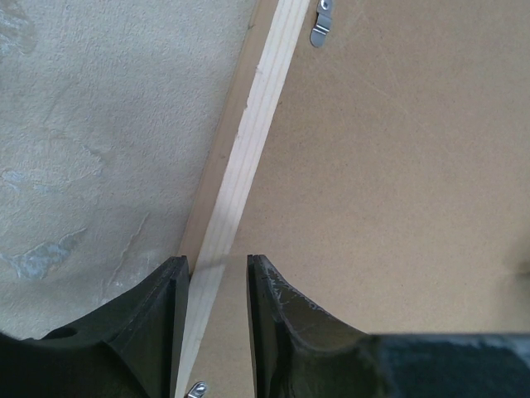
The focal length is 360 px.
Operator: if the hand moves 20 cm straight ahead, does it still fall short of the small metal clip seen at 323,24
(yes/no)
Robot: no
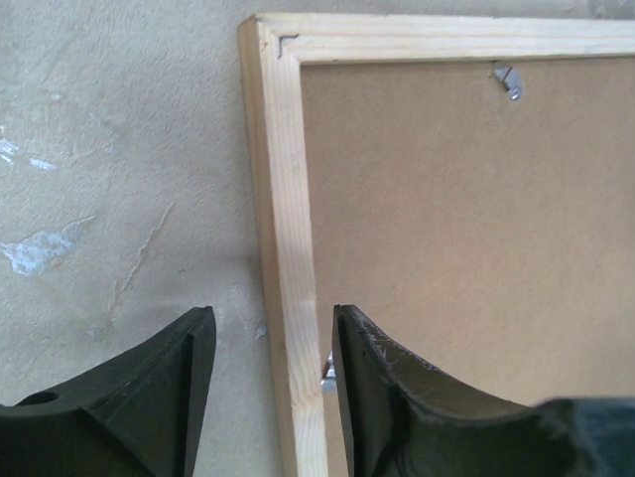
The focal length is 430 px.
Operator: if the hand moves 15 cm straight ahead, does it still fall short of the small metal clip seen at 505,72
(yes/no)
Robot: no
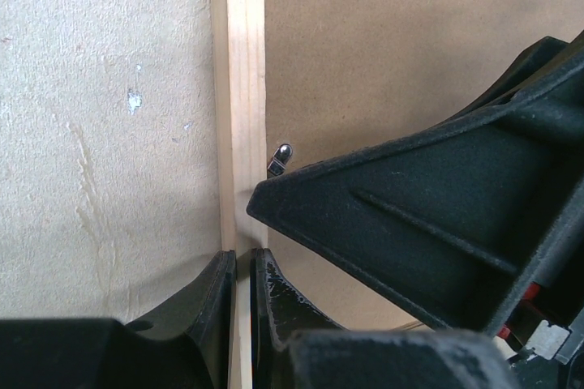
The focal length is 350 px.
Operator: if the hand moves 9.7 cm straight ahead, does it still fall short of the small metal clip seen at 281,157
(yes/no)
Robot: no
